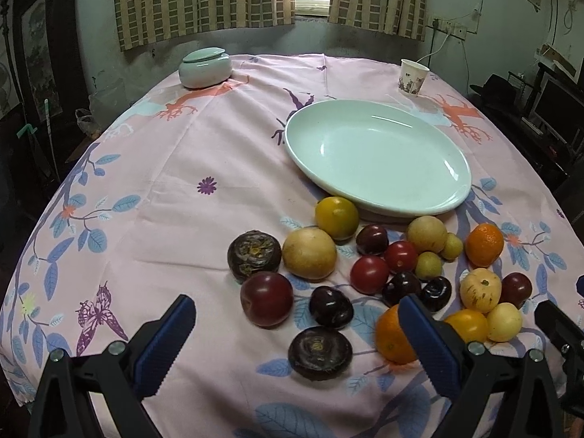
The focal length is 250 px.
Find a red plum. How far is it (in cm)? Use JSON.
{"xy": [267, 305], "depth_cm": 16.3}
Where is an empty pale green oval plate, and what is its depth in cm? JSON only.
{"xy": [377, 158], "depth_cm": 31.2}
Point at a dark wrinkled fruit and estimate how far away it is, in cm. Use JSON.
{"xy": [320, 353], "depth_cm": 14.9}
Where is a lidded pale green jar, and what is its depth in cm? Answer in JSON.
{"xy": [206, 67], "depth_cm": 46.9}
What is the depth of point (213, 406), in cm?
12.6
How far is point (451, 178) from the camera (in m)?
0.29
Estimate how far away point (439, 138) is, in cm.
32.6
